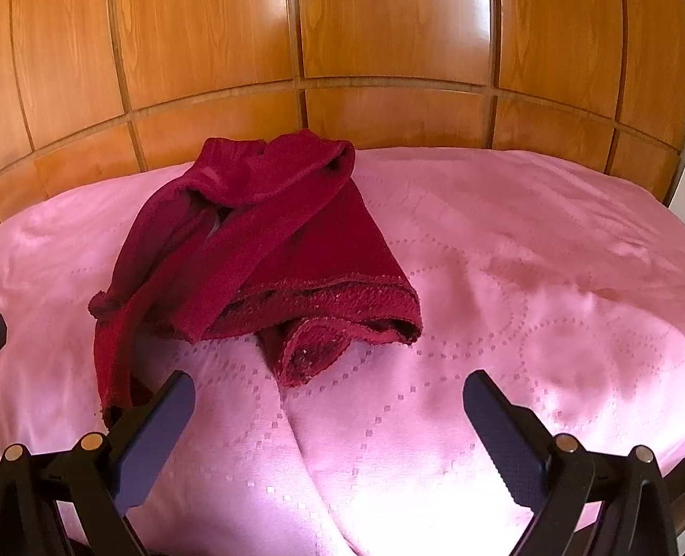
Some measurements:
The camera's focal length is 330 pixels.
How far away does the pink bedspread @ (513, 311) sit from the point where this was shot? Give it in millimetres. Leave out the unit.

229

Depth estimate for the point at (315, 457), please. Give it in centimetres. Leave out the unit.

15.1

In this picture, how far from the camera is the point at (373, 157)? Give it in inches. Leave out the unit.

19.8

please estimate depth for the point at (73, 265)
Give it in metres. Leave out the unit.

0.329

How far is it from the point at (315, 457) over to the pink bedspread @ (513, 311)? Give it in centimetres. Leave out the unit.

17.9

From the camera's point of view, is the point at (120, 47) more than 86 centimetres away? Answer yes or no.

No.

